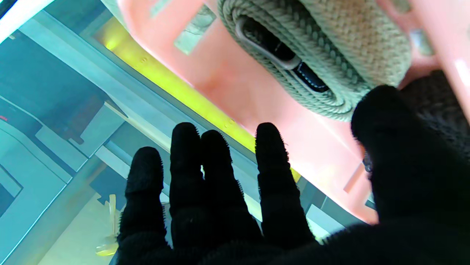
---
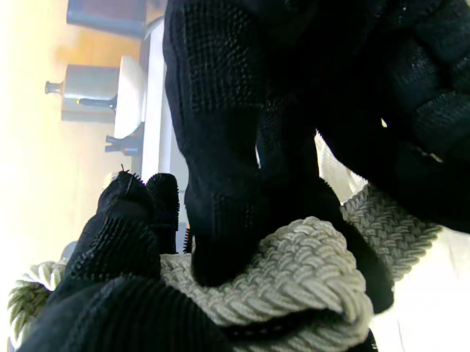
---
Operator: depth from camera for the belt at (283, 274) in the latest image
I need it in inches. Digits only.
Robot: 2.5
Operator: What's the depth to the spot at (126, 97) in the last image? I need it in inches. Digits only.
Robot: 17.0
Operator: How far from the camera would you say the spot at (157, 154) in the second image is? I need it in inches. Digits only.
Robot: 16.6
